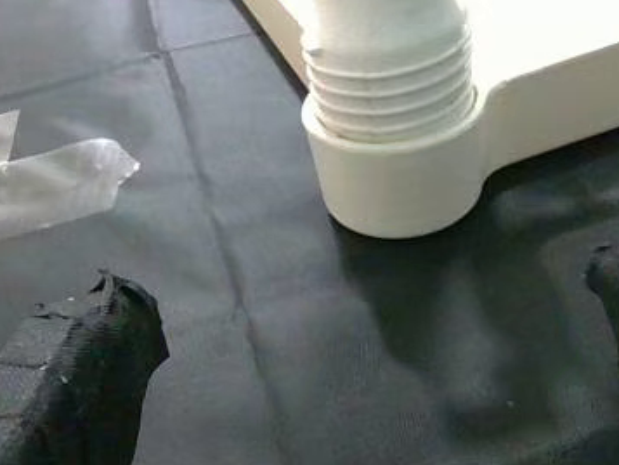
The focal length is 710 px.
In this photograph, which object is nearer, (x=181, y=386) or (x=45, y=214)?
(x=181, y=386)

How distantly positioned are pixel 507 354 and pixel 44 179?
19.1 centimetres

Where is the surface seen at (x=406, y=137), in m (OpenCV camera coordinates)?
(0.026, -0.025, 0.185)

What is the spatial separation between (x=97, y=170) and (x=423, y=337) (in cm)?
15.4

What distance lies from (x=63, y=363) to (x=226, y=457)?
0.10m

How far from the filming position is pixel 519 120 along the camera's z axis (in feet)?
0.69

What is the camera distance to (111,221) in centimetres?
24.6

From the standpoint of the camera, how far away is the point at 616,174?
216mm

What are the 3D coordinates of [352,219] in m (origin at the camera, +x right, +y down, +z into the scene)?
(0.013, -0.004, 0.210)

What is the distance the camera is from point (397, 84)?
0.584 ft

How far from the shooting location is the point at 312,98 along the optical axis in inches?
7.97

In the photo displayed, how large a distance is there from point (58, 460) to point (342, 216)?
149 millimetres

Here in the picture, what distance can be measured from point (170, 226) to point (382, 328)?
89mm

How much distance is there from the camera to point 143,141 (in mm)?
287

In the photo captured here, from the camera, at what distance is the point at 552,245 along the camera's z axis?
0.20m

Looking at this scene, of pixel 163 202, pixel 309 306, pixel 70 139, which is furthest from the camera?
pixel 70 139

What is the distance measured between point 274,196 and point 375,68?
0.07 m

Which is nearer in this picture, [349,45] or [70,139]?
[349,45]

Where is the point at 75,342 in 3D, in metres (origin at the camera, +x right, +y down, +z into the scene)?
(-0.026, 0.012, 0.080)

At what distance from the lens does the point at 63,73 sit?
356 millimetres

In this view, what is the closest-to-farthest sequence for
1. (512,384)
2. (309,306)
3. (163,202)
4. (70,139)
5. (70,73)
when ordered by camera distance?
1. (512,384)
2. (309,306)
3. (163,202)
4. (70,139)
5. (70,73)

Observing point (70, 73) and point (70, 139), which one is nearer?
point (70, 139)

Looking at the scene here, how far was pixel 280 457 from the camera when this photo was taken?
0.527 feet
